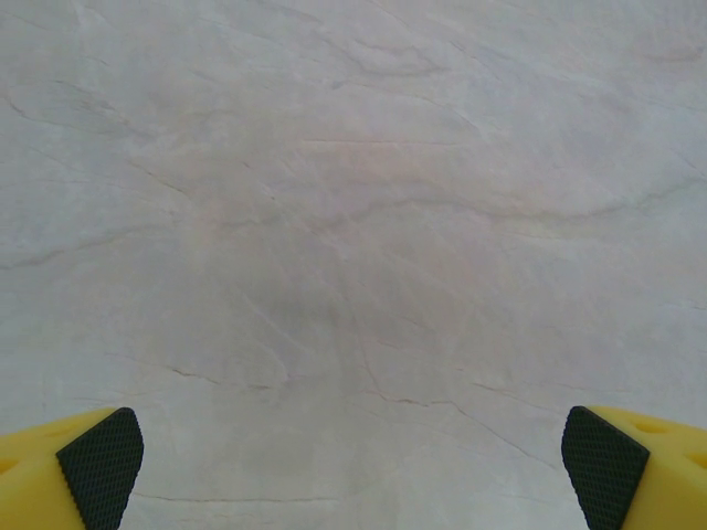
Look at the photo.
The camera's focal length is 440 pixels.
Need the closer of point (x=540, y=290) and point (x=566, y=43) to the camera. point (x=540, y=290)
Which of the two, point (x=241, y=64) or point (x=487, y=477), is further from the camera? point (x=241, y=64)
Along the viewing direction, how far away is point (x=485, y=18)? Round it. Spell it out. thirteen inches
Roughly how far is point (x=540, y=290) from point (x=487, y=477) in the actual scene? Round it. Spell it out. four inches
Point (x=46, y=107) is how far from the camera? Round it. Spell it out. ten inches
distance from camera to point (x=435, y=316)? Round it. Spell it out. nine inches
